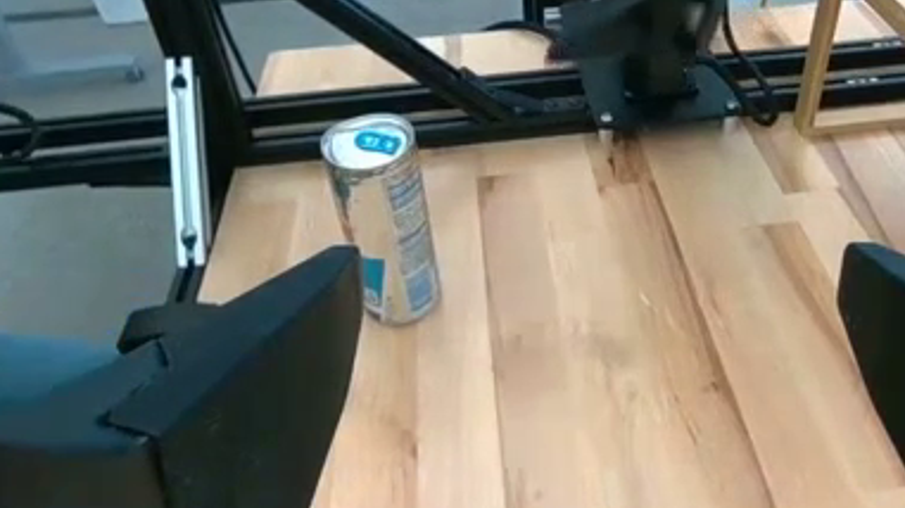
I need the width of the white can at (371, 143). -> Somewhere near 4.8 cm.
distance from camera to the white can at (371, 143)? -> Its depth is about 42.9 cm.
